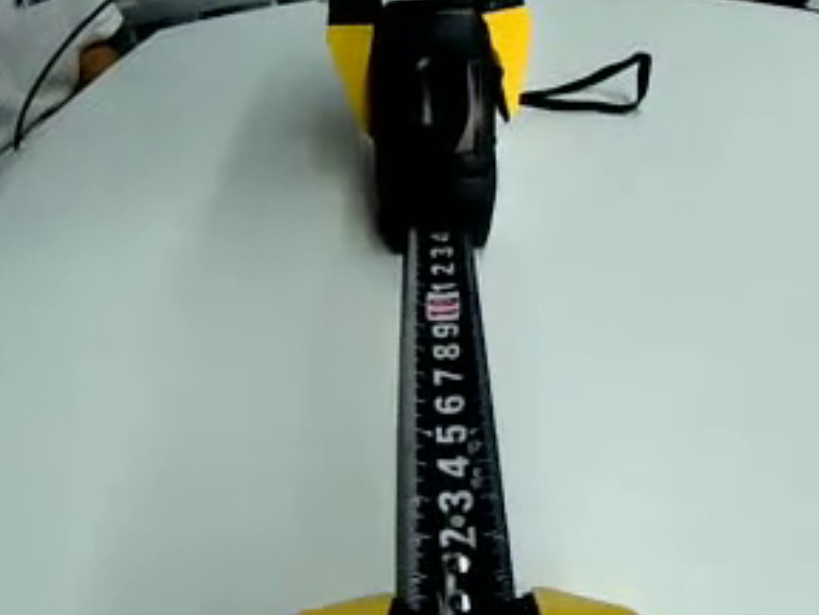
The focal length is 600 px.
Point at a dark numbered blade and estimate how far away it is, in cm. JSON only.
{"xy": [454, 582], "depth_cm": 11.8}
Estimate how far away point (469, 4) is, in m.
0.195
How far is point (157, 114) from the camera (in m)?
0.361
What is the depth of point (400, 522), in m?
0.131
